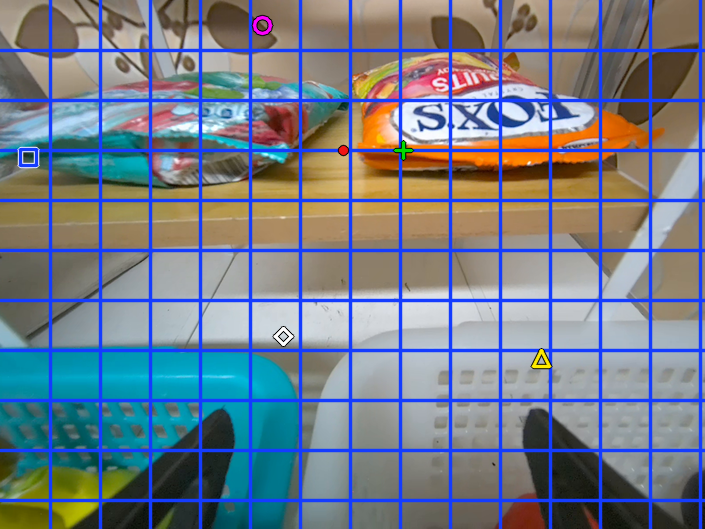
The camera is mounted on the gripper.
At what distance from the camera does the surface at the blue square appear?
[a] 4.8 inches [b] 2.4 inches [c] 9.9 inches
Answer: a
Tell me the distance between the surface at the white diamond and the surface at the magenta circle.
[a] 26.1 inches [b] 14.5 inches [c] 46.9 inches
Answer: b
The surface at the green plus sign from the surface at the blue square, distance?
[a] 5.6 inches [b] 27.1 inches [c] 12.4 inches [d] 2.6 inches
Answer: a
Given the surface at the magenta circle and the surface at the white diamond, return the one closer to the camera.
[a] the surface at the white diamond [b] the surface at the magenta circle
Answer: a
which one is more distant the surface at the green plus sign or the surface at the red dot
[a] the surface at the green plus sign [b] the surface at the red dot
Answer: b
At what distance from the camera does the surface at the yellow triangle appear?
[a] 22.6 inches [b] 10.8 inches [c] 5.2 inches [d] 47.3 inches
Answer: c
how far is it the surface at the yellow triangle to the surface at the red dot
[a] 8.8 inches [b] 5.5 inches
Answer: b
